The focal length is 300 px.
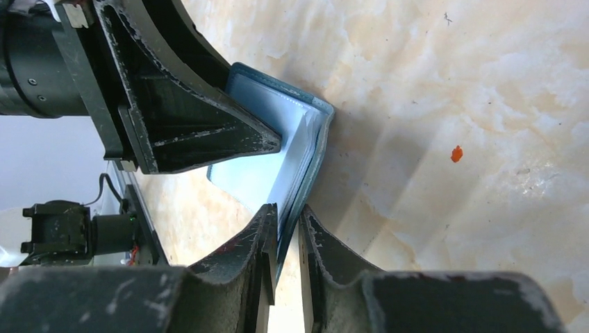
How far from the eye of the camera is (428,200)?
145 mm

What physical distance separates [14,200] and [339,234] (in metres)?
0.796

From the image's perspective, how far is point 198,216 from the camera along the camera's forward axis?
0.341 m

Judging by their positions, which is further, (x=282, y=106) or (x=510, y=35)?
(x=282, y=106)

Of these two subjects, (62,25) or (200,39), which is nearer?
(62,25)

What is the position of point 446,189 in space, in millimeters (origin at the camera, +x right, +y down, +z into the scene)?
(71, 10, 138)

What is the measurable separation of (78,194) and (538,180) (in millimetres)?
874

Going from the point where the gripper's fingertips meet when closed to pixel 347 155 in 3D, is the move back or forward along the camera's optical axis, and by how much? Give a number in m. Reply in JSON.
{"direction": "forward", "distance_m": 0.034}

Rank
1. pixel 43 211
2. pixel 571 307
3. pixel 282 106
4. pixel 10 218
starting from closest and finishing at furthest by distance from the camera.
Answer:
pixel 571 307
pixel 282 106
pixel 10 218
pixel 43 211

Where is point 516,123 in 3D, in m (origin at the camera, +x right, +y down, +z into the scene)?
(0.089, -0.018, 0.119)

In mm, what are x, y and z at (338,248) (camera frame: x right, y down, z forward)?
(13, 24, 89)

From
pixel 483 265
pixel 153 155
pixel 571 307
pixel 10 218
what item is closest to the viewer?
pixel 571 307

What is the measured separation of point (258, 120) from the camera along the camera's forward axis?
0.615 ft

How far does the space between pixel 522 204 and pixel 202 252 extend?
0.297 metres

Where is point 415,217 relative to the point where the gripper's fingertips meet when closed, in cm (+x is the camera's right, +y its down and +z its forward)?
(6.4, 0.4, 0.0)

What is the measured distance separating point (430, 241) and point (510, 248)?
32 millimetres

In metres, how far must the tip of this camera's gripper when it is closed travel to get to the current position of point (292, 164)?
0.038

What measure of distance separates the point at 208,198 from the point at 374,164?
210 mm

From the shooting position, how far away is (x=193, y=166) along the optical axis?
0.188m

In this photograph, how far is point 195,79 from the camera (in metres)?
0.158

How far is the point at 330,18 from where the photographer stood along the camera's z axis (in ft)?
0.640

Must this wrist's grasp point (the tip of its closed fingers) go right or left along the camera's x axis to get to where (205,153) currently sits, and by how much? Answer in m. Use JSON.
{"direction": "left", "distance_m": 0.052}

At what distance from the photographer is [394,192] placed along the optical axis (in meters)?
0.158

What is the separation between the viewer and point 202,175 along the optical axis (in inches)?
13.18

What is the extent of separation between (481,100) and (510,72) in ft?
0.047

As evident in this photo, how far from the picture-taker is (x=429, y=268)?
143mm

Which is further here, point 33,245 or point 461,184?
point 33,245
